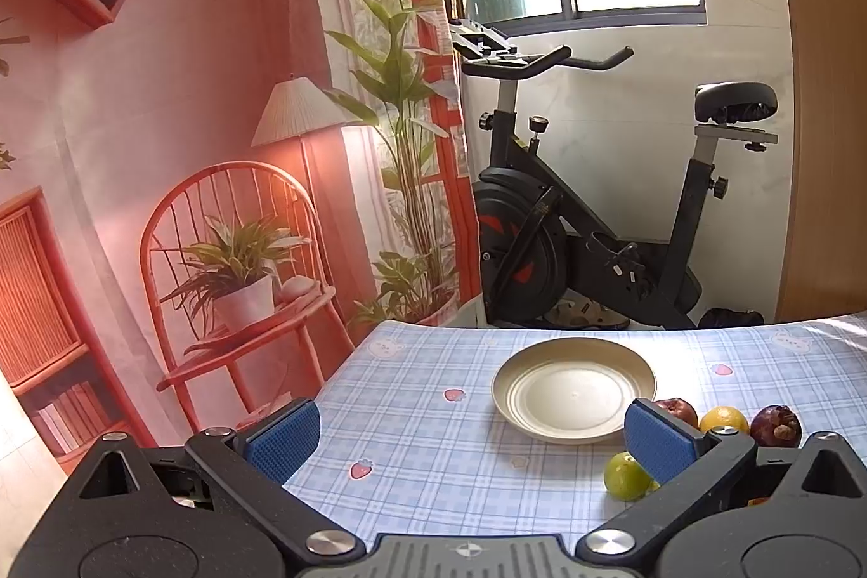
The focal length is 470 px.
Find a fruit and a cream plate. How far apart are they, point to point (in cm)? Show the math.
Fruit: pixel (721, 417), depth ≈ 41.0 cm
Cream plate: pixel (566, 391), depth ≈ 56.1 cm
Difference in the image plane ≈ 13.1 cm
Depth difference = 56.1 − 41.0 = 15.1 cm
Distance = √(difference in the image plane² + depth difference²) = √(13.1² + 15.1²) = 20.0 cm
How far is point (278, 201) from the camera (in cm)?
90.9
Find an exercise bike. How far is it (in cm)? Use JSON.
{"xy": [531, 259], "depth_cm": 143.8}
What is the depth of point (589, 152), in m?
1.49
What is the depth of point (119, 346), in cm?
68.5
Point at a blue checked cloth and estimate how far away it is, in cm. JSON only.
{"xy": [418, 452], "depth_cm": 50.9}
